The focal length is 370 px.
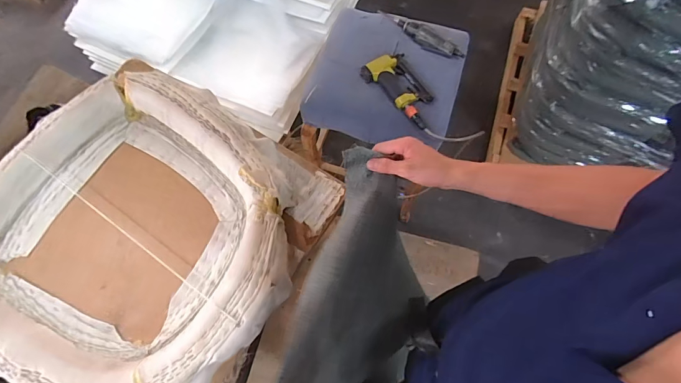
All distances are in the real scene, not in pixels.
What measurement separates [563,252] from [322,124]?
1.23 meters

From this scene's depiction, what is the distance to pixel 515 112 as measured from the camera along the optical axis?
5.561 ft

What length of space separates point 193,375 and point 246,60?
140.3 cm

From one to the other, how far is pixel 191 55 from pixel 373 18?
1000 mm

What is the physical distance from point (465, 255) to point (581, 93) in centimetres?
73.1

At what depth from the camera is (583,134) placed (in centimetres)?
139.6

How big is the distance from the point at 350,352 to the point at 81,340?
0.46m

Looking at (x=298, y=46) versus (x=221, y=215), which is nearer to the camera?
(x=221, y=215)

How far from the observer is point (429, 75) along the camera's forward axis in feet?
3.61

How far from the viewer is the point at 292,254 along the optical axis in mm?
687

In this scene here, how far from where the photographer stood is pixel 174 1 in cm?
184.3

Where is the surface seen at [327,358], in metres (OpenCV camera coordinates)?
(-0.022, 0.281, 0.625)

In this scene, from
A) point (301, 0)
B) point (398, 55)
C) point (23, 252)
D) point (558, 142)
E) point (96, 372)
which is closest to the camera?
point (96, 372)

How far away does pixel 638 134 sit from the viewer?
1306 mm

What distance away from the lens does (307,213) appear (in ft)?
2.29

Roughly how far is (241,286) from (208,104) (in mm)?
359

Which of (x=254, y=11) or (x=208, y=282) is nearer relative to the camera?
(x=208, y=282)

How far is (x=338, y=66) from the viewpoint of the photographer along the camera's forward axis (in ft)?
3.93

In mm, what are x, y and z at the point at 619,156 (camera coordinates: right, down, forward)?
(1046, -133, 1409)

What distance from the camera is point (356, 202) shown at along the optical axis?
1.917 ft

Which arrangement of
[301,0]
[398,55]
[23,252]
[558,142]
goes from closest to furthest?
[23,252]
[398,55]
[558,142]
[301,0]

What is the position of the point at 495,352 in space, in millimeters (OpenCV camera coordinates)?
(145, 152, 352)

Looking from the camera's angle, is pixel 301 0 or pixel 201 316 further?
pixel 301 0
